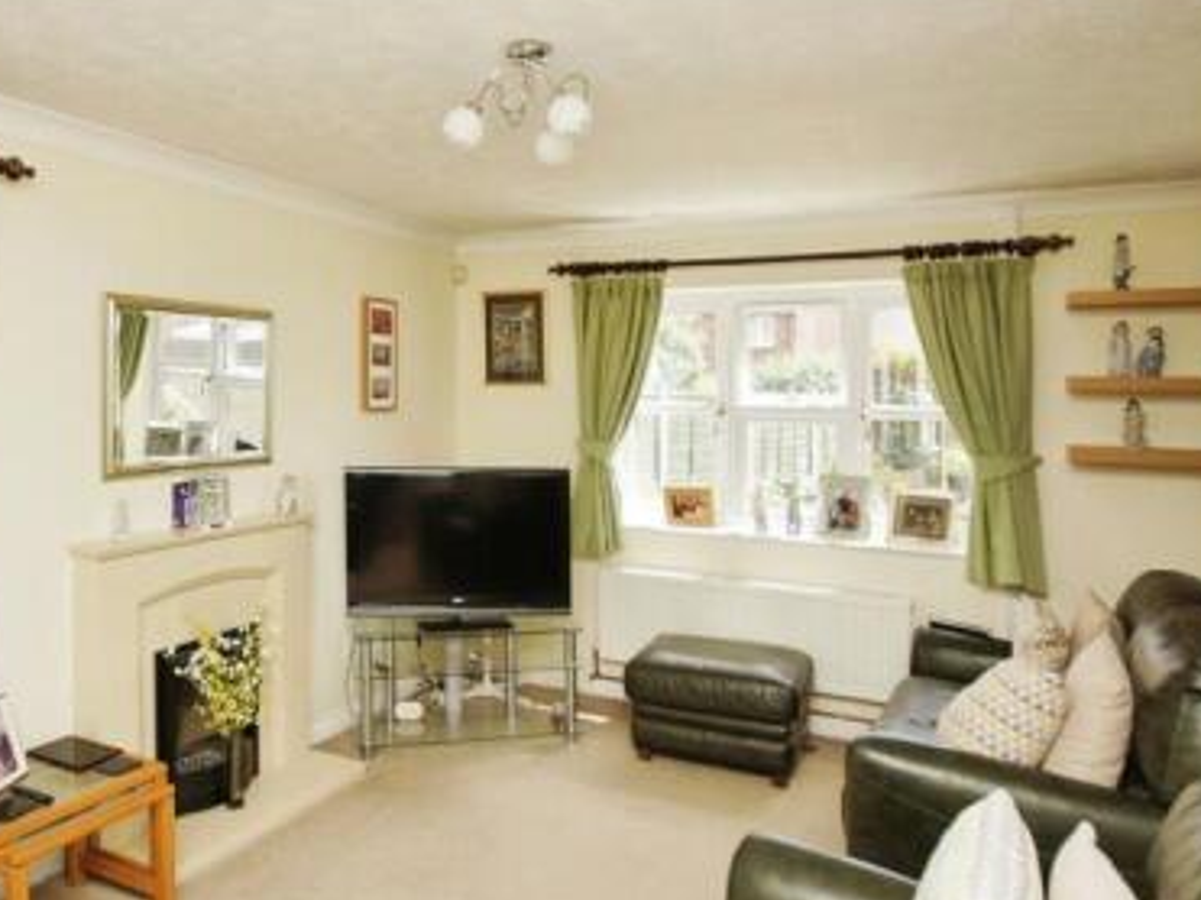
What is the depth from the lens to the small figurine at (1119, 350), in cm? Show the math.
Opposite edges: (1120, 318), (1120, 376)
True span across the line of sight ≈ 22.4 cm
Span in the image = 376 − 318 = 58 px
Focal length ≈ 880 px
Depth = focal length × true span ÷ span in the image = 880 × 22.4 ÷ 58 = 339.9 cm
